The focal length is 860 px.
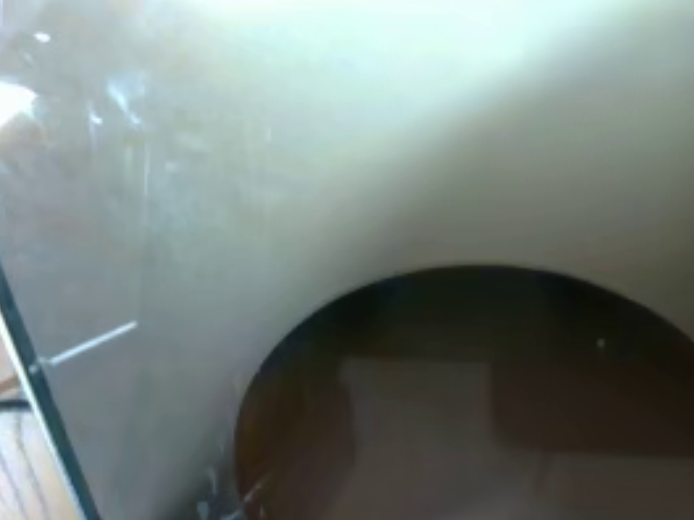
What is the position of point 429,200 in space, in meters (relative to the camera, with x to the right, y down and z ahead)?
(0.007, -0.005, 0.073)

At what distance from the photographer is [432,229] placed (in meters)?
0.074

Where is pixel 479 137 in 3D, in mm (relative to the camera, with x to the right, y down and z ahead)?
(11, -10, 70)

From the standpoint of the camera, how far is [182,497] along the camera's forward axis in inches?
3.42

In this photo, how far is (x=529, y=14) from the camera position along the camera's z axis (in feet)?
0.210

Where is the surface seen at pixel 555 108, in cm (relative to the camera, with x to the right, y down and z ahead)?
(1.7, -1.2, 6.7)

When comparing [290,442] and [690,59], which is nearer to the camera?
[690,59]

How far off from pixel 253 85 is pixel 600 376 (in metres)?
0.039

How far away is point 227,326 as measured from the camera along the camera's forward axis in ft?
0.266

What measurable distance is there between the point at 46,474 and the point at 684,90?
0.427 m

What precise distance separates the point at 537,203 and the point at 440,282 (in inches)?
0.44

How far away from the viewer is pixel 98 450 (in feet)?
0.287

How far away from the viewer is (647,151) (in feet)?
0.221

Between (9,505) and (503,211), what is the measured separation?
0.459 meters

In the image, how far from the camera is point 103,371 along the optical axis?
86mm

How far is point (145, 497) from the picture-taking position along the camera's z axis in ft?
0.288

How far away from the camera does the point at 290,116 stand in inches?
2.81

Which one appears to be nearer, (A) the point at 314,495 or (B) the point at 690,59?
(B) the point at 690,59

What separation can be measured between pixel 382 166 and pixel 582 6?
2.0 centimetres
